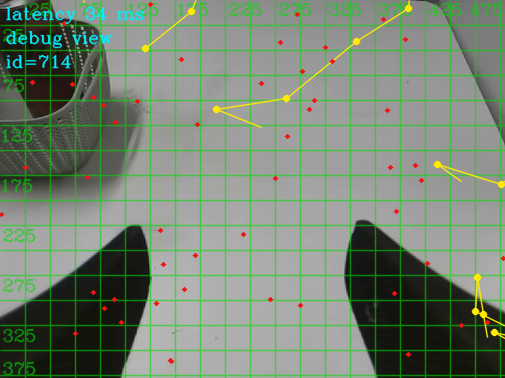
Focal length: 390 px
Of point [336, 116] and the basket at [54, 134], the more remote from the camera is point [336, 116].
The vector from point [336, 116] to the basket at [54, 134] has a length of 11.5 in.
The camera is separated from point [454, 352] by 2.6 in.
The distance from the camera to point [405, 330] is 3.4 in.
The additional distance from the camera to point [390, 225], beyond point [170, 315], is 2.4 in.
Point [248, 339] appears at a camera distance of 11.5 in.
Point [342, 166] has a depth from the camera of 15.9 in.
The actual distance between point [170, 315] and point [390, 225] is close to 8.3 in.
